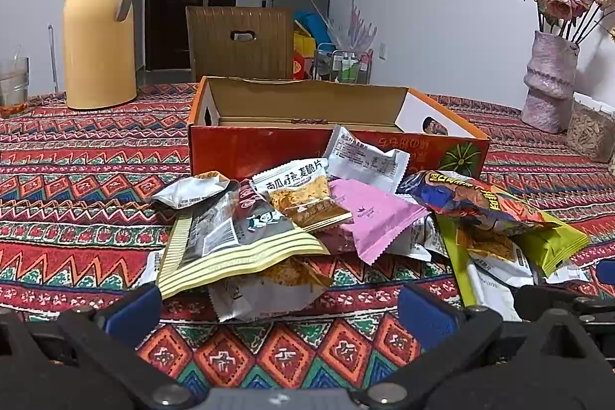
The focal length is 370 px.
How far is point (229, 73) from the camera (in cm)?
124.7
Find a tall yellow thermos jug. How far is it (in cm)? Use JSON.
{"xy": [97, 8], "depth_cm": 51.8}
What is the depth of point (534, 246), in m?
0.25
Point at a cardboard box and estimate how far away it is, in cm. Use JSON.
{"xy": [232, 113], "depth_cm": 55.3}
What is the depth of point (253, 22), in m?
1.24
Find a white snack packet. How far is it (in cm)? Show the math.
Location: (351, 158)
Edge pixels: (327, 146), (402, 177)
Size in the image = √((402 − 327)² + (177 − 146)²) = 81 px
Physical size ≈ 7.9 cm
Distance from the camera = focal length × physical size / size in the image = 370 × 7.9 / 81 = 36.1 cm
